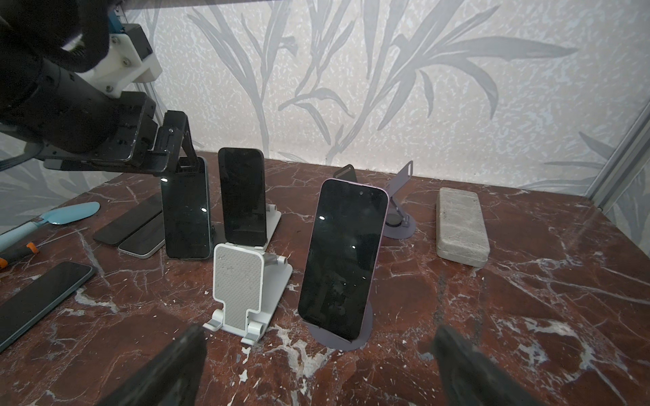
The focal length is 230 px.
Prompt: Placing cropped thumbnails of the purple phone located at (343, 260) and the grey stone block located at (460, 225) side by side in their original left-to-right order, which would be at the right end, the grey stone block located at (460, 225) or the purple phone located at (343, 260)?
Response: the grey stone block

Prompt: After a horizontal flip of the picture, which one should I tell a viewer is the rightmost, the purple phone located at (343, 260) or the grey stone block located at (460, 225)?
Response: the purple phone

Prompt: If the photo were read like a map with north at the top, which of the purple phone located at (343, 260) or the black phone located at (242, 196) would be further south?
Response: the purple phone

Prompt: Towing the purple phone located at (343, 260) and the black phone located at (242, 196) away from the lens together, is the black phone located at (242, 196) the trailing one?
Response: no

